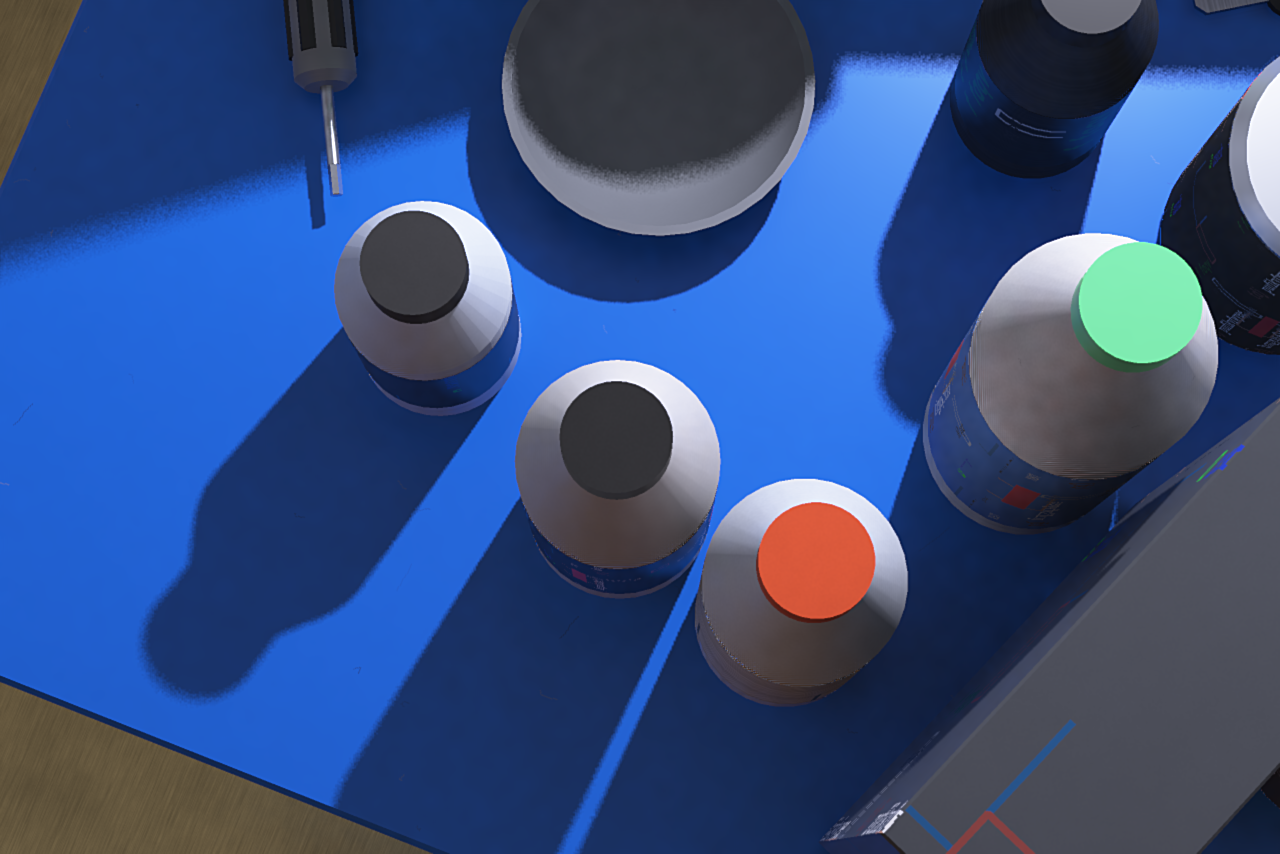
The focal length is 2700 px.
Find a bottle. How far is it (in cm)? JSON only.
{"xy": [798, 591], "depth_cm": 68.9}
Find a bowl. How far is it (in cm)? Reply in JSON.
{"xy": [658, 106], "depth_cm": 87.0}
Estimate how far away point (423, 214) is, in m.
0.759
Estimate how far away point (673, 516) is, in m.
0.743
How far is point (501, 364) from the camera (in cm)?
82.9
